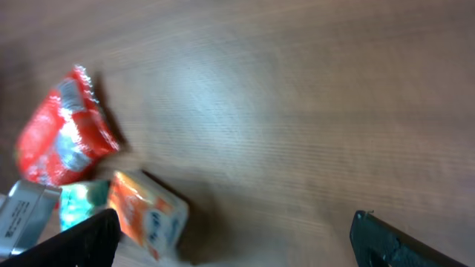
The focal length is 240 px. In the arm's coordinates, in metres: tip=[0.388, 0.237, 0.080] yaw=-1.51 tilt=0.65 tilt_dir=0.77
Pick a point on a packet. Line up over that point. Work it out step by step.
Packet: at (152, 211)
Where the gripper would land: (290, 186)
Gap right in the image: about -0.111 m
Gap up in the image: about -0.025 m
Image right, in the arm's axes = (cos(yaw), sin(yaw)) = (cos(-1.51), sin(-1.51)) = (0.061, -0.998)
Image up, in the arm's axes = (-sin(yaw), cos(yaw)) = (0.998, 0.061)
Move = gap right * image right + gap up * image up = -0.111 * (0.061, -0.998) + (-0.025) * (0.998, 0.061) = (-0.032, 0.109) m
New position = tip + move = (0.388, 0.237) + (-0.032, 0.109) = (0.356, 0.346) m
Length of the move = sqrt((-0.032)^2 + 0.109^2) = 0.114 m
Lined up before the move (within 0.02 m)? 0.114 >= 0.02, so no
